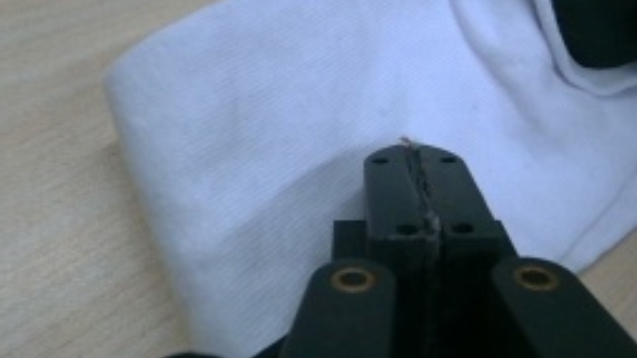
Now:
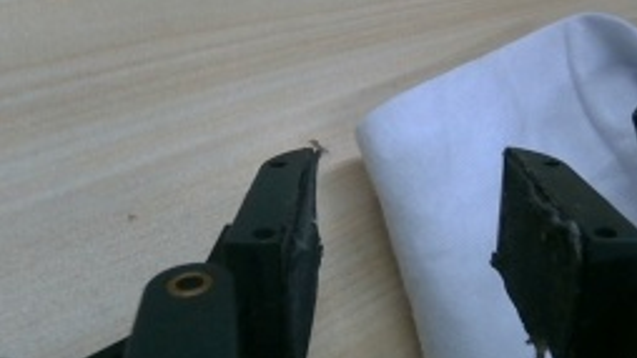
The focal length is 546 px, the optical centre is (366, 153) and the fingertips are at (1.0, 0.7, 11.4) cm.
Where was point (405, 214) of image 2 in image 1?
[162, 205]
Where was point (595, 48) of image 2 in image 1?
out of view
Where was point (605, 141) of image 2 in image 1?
[489, 70]
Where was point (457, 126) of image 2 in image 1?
[254, 71]
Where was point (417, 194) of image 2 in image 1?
[181, 174]
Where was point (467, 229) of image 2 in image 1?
[264, 223]
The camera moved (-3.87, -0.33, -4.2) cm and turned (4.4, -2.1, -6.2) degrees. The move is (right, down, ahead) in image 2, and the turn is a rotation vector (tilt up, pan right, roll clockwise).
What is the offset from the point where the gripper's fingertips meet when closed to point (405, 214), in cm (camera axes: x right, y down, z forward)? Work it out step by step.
Match in image 1: (162, 205)
Lens distortion: small
Without the rotation = (162, 205) rotated by (-4.4, 2.1, 6.2) degrees = (176, 225)
Parallax in x = 176 - 405 = -229 px
Pixels from centre = 176 - 366 = -190 px
Depth = (focal length * move right - pixels from centre * move ahead) / parallax = (546 * (-3.87) - (-190) * (-4.2)) / (-229) = (-2113.02 - 798) / (-229) = -2911.02 / (-229) = 12.7 cm
Right of the camera = (x - centre x) * depth / focal length = (405 - 366) * 12.7 / 546 = 0.9 cm
Down from the camera = (y - centre y) * depth / focal length = (214 - 153) * 12.7 / 546 = 1.4 cm
From the fingertips = (right, down, depth) - fingertips = (0.9, 1.4, 12.7) - (1.0, 0.7, 11.4) = (-0.1, 0.7, 1.3) cm
Would closing now pinch that exact spot? maybe
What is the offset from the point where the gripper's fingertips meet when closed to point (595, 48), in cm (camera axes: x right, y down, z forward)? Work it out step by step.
Match in image 1: out of view, so can't triangulate
Depth by eye ~ 17.5 cm
Right of the camera = (x - centre x) * depth / focal length = (595 - 366) * 17.5 / 546 = 7.3 cm
Down from the camera = (y - centre y) * depth / focal length = (48 - 153) * 17.5 / 546 = -3.4 cm
From the fingertips = (right, down, depth) - fingertips = (7.3, -3.4, 17.5) - (1.0, 0.7, 11.4) = (6.3, -4.1, 6.1) cm
Would closing now pinch that exact spot? no
